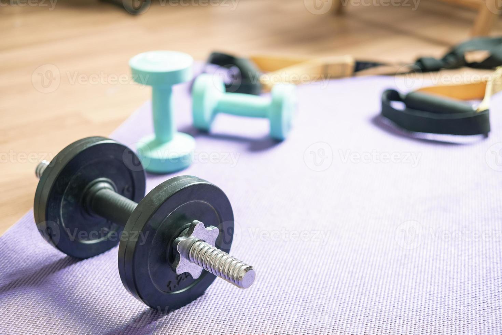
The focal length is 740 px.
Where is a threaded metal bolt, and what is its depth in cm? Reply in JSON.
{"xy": [209, 257], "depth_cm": 76.3}
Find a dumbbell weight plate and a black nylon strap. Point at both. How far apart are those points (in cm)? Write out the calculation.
Dumbbell weight plate: pixel (161, 236), depth ~ 77.4 cm
Black nylon strap: pixel (434, 114), depth ~ 127.7 cm
Gap across the image ~ 44.5 cm
Depth gap = 127.7 - 77.4 = 50.3 cm
Distance = sqrt(gap across the image**2 + depth gap**2) = sqrt(44.5**2 + 50.3**2) = 67.2 cm
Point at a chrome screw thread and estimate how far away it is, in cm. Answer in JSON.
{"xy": [221, 264], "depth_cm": 75.7}
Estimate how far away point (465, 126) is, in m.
1.208
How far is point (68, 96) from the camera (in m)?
1.359
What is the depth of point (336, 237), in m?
0.965
